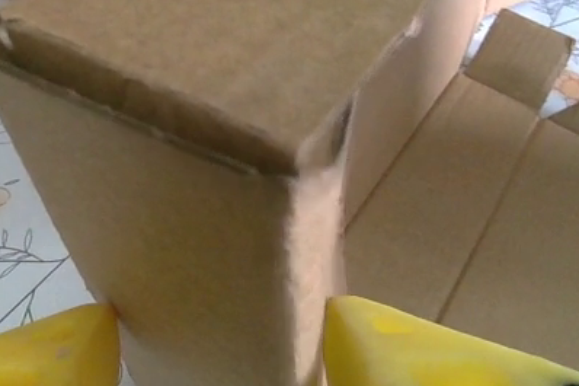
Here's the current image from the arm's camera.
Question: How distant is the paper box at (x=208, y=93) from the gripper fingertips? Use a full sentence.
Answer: The gap from the gripper tips to the paper box at (x=208, y=93) is around 5.5 cm.

